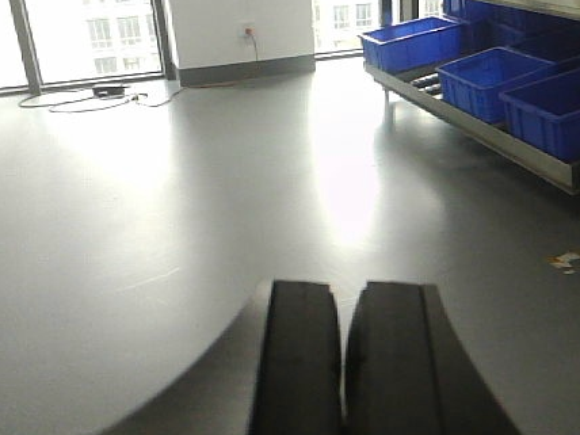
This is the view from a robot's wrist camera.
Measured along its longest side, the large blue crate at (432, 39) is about 0.46 m.
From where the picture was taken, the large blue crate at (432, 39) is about 3.05 m away.
